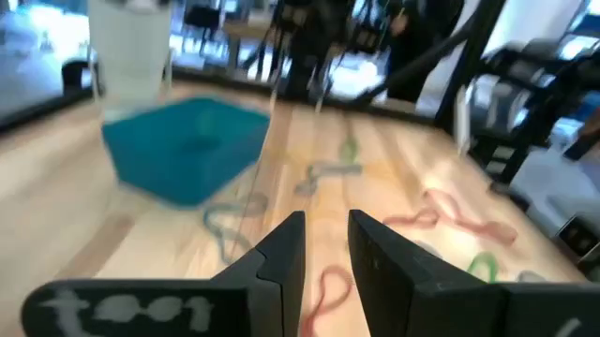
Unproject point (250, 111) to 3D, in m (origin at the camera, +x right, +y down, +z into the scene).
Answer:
(-0.070, -0.082, 0.415)

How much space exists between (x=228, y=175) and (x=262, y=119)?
0.093 metres

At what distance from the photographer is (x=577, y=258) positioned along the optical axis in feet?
1.170

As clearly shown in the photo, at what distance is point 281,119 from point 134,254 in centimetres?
40.6

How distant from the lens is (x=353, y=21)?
0.505m

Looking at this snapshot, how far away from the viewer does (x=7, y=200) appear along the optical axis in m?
0.295

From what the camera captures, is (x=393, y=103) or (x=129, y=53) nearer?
(x=129, y=53)

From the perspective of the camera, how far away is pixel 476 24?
0.637 metres

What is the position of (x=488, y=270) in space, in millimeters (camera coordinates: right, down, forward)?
(206, 109, 332)

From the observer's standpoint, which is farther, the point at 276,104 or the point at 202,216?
the point at 276,104

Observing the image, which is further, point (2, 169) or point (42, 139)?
point (42, 139)

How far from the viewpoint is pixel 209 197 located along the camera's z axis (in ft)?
1.161

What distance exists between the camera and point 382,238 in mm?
81

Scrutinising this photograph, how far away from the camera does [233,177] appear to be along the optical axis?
397 millimetres

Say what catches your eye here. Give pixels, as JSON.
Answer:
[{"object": "bin", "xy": [183, 149]}]

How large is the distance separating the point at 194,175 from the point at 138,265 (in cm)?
9.9

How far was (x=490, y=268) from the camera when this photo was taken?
33.5cm

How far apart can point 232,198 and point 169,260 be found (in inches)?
4.34
